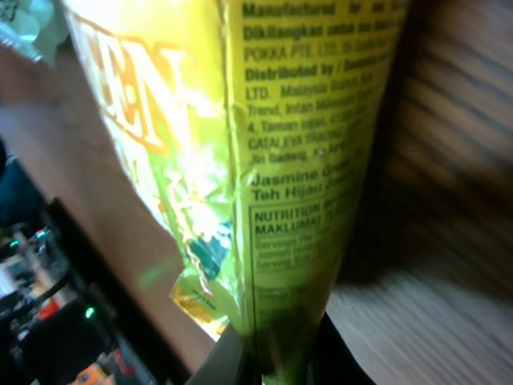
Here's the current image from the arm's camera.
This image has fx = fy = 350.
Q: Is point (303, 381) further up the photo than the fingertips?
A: no
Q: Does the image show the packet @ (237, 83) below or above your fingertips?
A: above
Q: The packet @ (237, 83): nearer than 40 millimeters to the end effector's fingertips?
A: no
